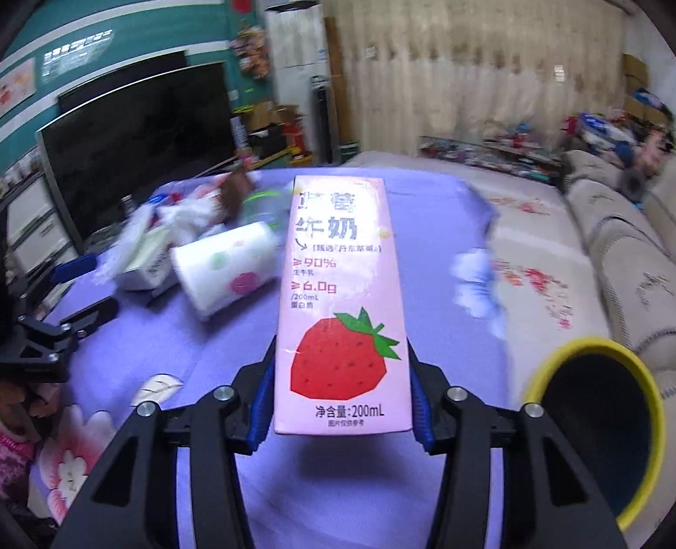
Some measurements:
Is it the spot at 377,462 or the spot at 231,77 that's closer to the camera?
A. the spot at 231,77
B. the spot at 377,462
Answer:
B
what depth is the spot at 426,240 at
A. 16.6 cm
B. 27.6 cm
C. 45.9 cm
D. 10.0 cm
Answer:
B
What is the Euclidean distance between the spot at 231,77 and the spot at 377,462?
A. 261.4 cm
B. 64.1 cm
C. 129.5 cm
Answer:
A
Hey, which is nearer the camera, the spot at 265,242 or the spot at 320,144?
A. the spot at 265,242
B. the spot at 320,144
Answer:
A
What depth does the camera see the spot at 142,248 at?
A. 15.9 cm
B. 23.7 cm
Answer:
B
